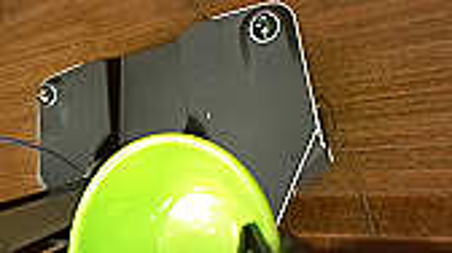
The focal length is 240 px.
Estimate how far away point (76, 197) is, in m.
0.287
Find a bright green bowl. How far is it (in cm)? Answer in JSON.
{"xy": [173, 197], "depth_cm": 18.2}
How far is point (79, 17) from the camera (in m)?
0.836
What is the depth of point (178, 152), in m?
0.155
